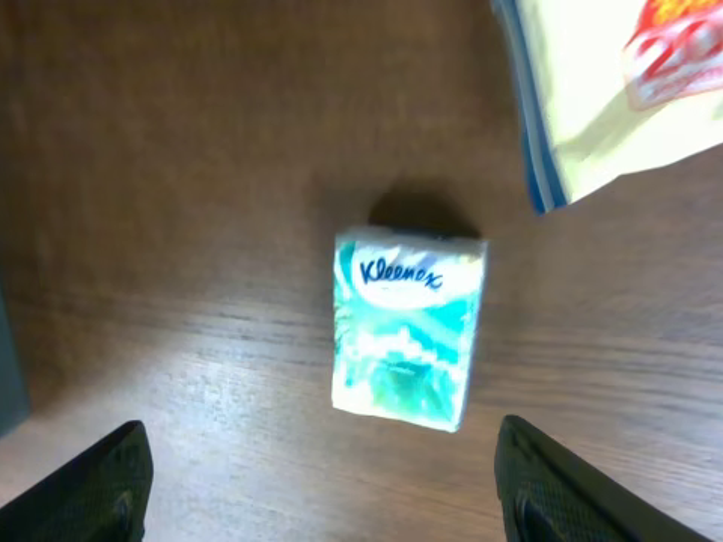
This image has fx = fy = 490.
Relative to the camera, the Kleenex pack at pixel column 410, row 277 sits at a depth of 0.17 m.
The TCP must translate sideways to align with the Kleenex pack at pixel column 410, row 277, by 0.03 m right.
